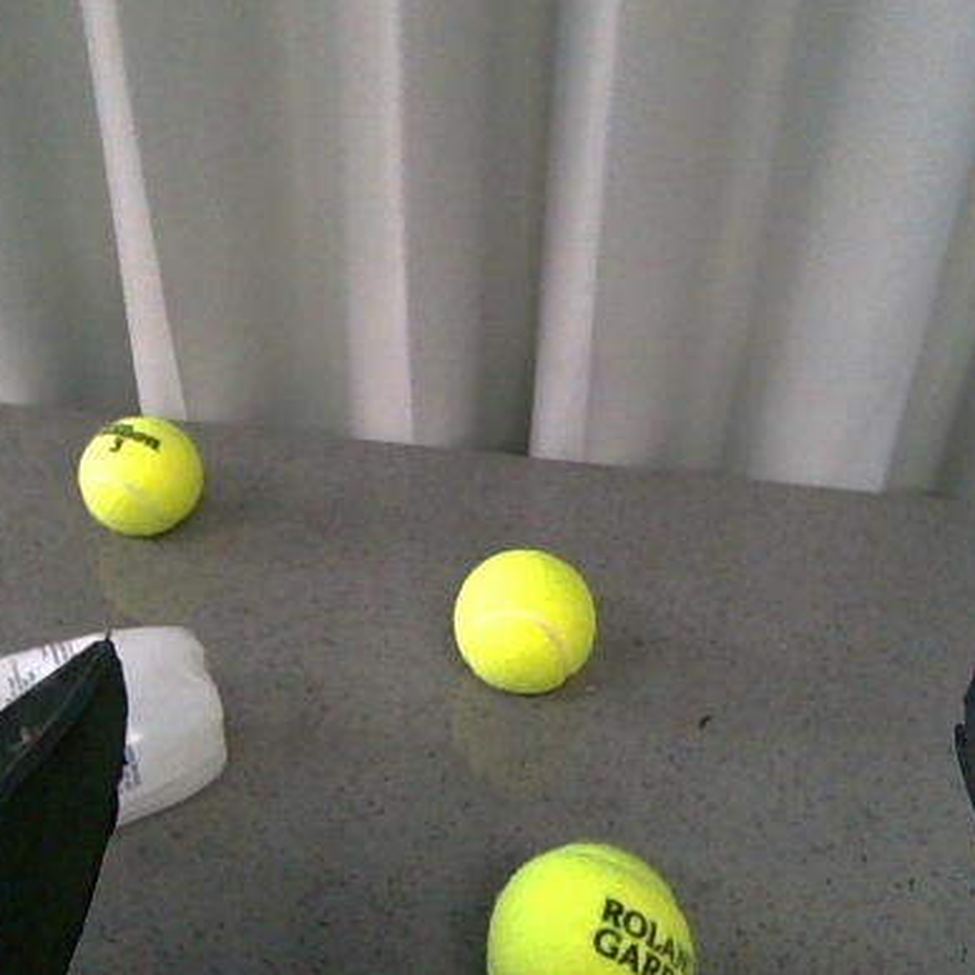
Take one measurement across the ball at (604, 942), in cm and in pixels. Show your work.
True size ≈ 6.8 cm
Edges: (488, 942), (692, 942)
Size in pixels = 692 - 488 = 204 px
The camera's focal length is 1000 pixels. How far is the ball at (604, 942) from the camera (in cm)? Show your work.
Depth = focal length × true size / size in pixels = 1000 × 6.8 / 204 = 33.3 cm
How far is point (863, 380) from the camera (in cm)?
62.1
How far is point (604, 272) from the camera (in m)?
0.60
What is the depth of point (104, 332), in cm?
72.3
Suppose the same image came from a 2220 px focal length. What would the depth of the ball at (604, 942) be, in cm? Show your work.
Depth = focal length × true size / size in pixels = 2220 × 6.8 / 204 = 74.0 cm
